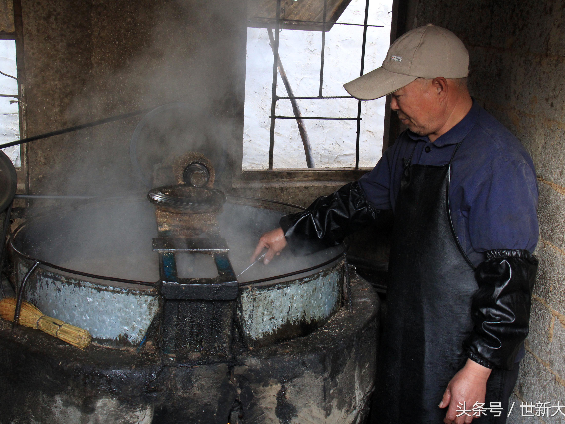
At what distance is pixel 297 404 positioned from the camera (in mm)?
2118

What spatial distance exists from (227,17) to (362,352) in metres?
2.35

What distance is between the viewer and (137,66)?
3.37 metres

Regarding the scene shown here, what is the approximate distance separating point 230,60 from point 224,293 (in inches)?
85.4

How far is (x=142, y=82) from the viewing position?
3430 mm

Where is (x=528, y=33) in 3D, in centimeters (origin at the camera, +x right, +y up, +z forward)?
(122, 89, 260)

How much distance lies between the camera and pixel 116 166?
355 centimetres

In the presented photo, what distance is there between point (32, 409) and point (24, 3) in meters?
2.37

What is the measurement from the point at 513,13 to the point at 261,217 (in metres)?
1.77

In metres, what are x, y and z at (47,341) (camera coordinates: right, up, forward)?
(-0.91, -0.50, 2.07)

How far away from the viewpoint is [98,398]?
1942mm

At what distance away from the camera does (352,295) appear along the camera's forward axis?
2656 millimetres

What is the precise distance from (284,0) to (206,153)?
180 centimetres

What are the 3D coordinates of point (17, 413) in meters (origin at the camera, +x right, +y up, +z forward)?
(-1.03, -0.78, 2.06)

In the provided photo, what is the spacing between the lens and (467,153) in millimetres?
2039

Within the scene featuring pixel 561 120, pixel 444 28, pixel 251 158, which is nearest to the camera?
pixel 561 120

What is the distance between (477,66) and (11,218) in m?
2.79

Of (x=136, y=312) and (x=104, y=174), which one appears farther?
(x=104, y=174)

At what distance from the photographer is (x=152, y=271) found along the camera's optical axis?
3.03m

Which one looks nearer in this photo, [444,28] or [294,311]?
[294,311]

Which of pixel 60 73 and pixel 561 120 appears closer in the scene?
pixel 561 120

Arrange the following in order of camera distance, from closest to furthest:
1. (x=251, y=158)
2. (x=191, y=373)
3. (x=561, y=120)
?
(x=191, y=373) → (x=561, y=120) → (x=251, y=158)

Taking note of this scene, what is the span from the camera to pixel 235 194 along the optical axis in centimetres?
407
